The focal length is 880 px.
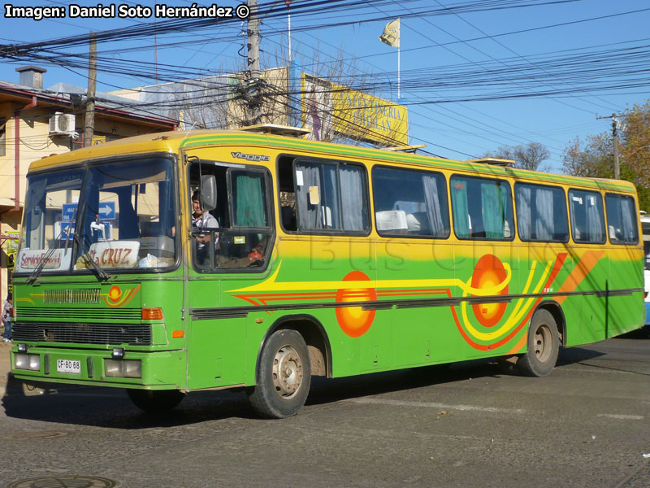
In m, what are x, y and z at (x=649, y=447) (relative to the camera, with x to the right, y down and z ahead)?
(2.95, 1.85, 7.98)

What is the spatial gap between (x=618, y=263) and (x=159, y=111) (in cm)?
2362

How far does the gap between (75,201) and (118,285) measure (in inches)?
50.5

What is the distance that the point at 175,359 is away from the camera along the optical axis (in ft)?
28.2

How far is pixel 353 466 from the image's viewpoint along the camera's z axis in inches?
285

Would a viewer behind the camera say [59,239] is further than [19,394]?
No

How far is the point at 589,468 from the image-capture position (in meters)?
7.16

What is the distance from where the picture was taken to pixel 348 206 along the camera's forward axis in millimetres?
10797

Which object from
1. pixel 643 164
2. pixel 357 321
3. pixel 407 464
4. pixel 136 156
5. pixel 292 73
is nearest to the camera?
pixel 407 464

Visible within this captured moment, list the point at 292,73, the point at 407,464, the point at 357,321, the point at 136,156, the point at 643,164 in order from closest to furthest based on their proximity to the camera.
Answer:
the point at 407,464
the point at 136,156
the point at 357,321
the point at 292,73
the point at 643,164

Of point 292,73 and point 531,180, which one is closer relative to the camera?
point 531,180

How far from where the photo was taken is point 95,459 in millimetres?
7629

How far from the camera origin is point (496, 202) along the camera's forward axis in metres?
13.4

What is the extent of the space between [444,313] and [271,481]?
5.89 metres

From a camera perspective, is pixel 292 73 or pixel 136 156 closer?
pixel 136 156

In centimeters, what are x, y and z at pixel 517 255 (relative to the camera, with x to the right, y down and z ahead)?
(296, 18, 1353)

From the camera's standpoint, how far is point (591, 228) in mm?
15305

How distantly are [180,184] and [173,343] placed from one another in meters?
1.60

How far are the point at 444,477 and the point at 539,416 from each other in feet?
10.9

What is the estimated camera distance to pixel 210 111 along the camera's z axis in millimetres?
34500

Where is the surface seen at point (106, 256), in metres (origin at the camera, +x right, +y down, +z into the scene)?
(-2.24, 0.13, 8.97)

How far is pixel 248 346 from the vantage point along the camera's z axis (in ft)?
30.7

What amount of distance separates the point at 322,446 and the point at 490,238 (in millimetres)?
5905
